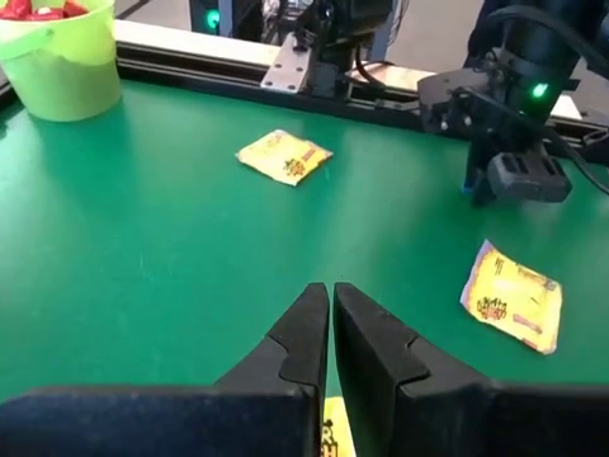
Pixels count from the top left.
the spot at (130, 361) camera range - 27.9 centimetres
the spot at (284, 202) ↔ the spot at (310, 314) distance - 32.3 centimetres
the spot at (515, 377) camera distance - 29.7 centimetres
